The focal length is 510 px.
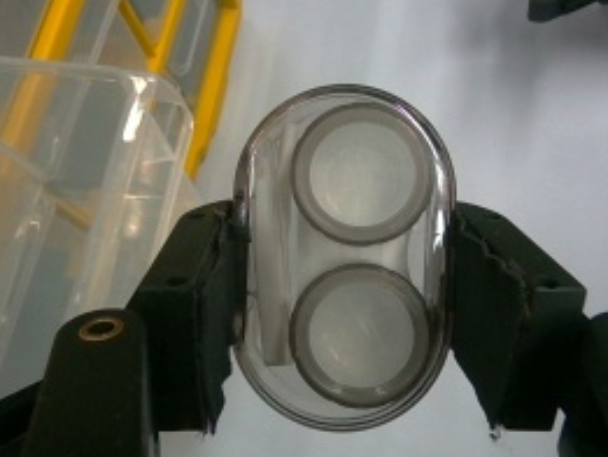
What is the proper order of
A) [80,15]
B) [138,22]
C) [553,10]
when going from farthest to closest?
[553,10] > [138,22] > [80,15]

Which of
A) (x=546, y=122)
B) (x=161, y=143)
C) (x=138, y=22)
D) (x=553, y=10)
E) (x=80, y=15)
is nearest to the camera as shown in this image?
(x=161, y=143)

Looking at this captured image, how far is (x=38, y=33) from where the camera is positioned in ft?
0.718

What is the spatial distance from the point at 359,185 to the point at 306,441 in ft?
1.058

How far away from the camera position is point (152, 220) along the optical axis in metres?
0.115

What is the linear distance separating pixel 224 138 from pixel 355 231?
37.2 centimetres

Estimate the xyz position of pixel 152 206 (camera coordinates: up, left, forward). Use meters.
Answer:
(0.005, 0.035, 0.115)

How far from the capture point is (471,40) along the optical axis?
0.456 m

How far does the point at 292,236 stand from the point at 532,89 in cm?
42.1

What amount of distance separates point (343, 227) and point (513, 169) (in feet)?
1.230

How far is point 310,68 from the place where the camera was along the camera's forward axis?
0.457 metres

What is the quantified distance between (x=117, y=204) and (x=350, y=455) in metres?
0.312

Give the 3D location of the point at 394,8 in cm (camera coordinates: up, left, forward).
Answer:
(20.5, -8.4, 47.1)

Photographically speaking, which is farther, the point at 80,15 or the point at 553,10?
the point at 553,10

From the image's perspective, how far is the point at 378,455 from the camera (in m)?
0.360

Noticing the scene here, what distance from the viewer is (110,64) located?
27.1 cm

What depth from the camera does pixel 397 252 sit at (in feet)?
0.285

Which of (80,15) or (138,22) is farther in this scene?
(138,22)

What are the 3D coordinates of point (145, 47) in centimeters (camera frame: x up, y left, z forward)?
(11.3, 10.0, 31.4)

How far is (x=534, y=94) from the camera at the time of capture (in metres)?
0.437

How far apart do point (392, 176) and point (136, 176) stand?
0.058m

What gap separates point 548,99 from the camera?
0.435 meters

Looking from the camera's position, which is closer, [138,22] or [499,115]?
[138,22]
